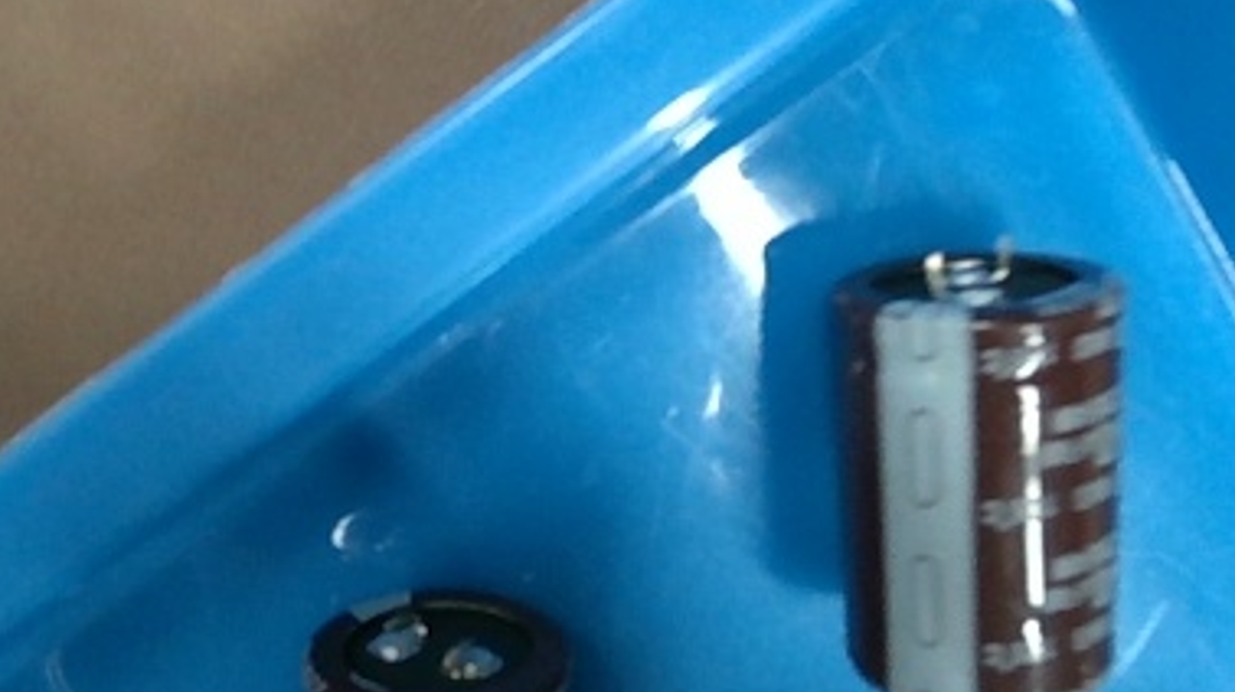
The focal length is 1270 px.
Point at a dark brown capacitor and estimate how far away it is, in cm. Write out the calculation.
Pixel: (985, 481)
Edge pixels: (847, 484), (1119, 484)
Apparent size = 1119 - 847 = 272 px
Physical size ≈ 2.6 cm
Depth = focal length × physical size / apparent size = 1270 × 2.6 / 272 = 12.1 cm
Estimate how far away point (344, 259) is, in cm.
10.9
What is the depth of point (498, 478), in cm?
14.9
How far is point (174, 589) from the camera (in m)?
0.149
